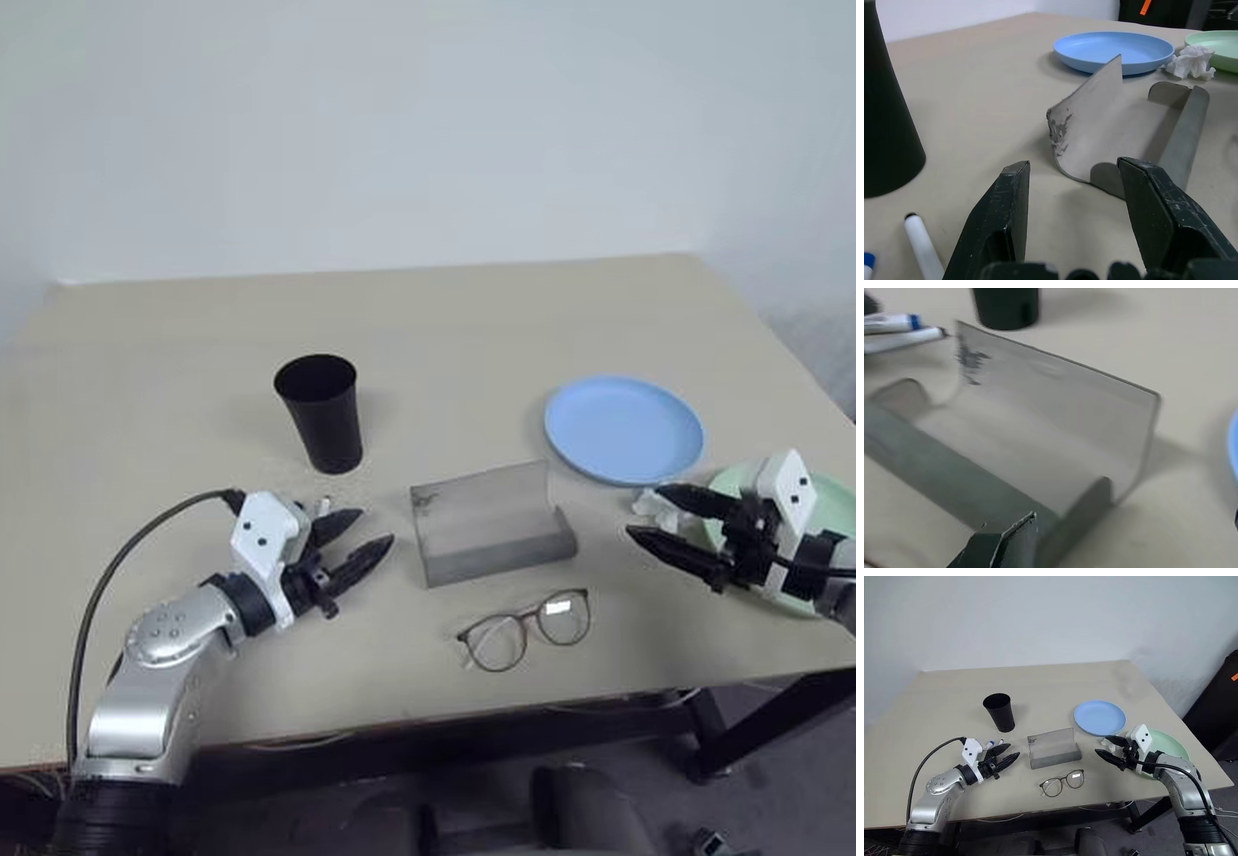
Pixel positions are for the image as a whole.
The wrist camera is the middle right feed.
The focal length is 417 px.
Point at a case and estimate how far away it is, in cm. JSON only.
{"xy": [1009, 428], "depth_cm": 25.1}
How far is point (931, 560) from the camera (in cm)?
18.6
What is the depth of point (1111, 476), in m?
0.217
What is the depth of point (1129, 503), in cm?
21.2
